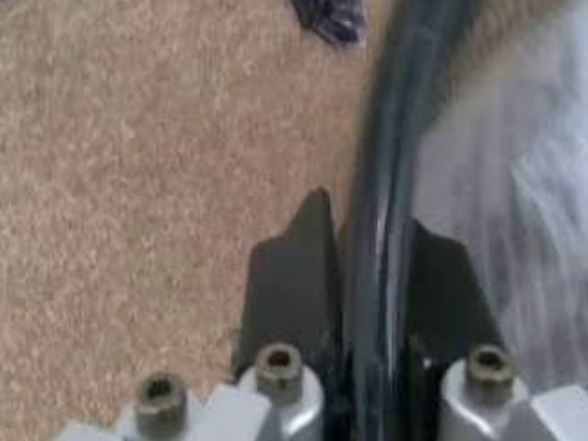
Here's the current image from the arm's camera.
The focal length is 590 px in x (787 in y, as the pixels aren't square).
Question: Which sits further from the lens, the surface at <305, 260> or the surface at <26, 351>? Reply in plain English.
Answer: When the surface at <26, 351> and the surface at <305, 260> are compared by camera distance, the farther is the surface at <26, 351>.

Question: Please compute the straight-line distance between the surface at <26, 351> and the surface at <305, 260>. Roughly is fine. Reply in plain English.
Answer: The real-world distance between the surface at <26, 351> and the surface at <305, 260> is approximately 26 cm.

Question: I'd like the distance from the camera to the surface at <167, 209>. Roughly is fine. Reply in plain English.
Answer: As far as I can tell, the surface at <167, 209> is 35 cm from the camera.

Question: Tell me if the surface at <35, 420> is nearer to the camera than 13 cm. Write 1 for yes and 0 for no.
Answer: 0

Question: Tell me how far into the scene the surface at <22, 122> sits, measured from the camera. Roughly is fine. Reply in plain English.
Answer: As far as I can tell, the surface at <22, 122> is 34 cm from the camera.

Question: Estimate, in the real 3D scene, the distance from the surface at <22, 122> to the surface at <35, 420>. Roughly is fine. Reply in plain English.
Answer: The segment joining the surface at <22, 122> and the surface at <35, 420> has a length of 13 cm.

